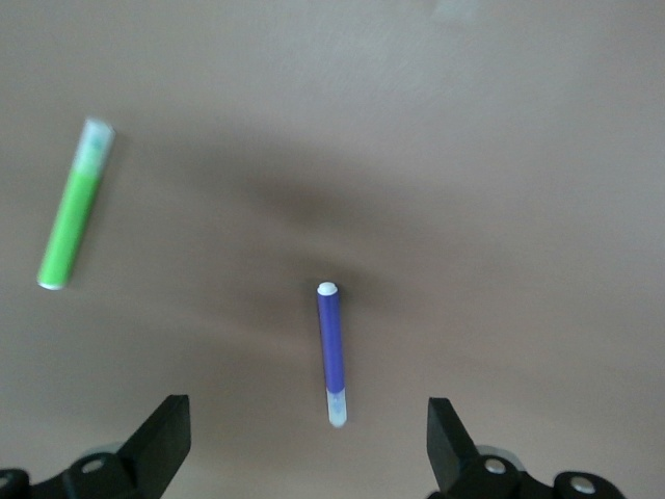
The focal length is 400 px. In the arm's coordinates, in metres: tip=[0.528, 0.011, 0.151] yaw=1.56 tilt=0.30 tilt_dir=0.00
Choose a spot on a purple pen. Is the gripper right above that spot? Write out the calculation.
Purple pen: pixel (328, 296)
Going straight down, the gripper lands at: (320, 262)
Offset right in the picture ≈ 0.006 m
Offset up in the picture ≈ -0.024 m
Picture right, in the arm's axes = (cos(yaw), sin(yaw)) = (cos(1.56), sin(1.56)) = (0.011, 1.000)
Picture up, in the arm's axes = (-sin(yaw), cos(yaw)) = (-1.000, 0.011)
Move = offset right * picture right + offset up * picture up = 0.006 * (0.011, 1.000) + (-0.024) * (-1.000, 0.011) = (0.024, 0.006) m
New position = tip + move = (0.528, 0.011) + (0.024, 0.006) = (0.552, 0.017) m
Distance to move = sqrt(0.024^2 + 0.006^2) = 0.025 m
Lined up (within 0.02 m)? 0.025 >= 0.02, so no
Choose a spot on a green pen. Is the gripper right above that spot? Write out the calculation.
Green pen: pixel (96, 140)
Going straight down, the gripper lands at: (320, 262)
Offset right in the picture ≈ -0.146 m
Offset up in the picture ≈ 0.092 m
Picture right, in the arm's axes = (cos(yaw), sin(yaw)) = (cos(1.56), sin(1.56)) = (0.011, 1.000)
Picture up, in the arm's axes = (-sin(yaw), cos(yaw)) = (-1.000, 0.011)
Move = offset right * picture right + offset up * picture up = -0.146 * (0.011, 1.000) + 0.092 * (-1.000, 0.011) = (-0.094, -0.145) m
New position = tip + move = (0.528, 0.011) + (-0.094, -0.145) = (0.434, -0.134) m
Distance to move = sqrt((-0.094)^2 + (-0.145)^2) = 0.173 m
Lined up (within 0.02 m)? 0.173 >= 0.02, so no
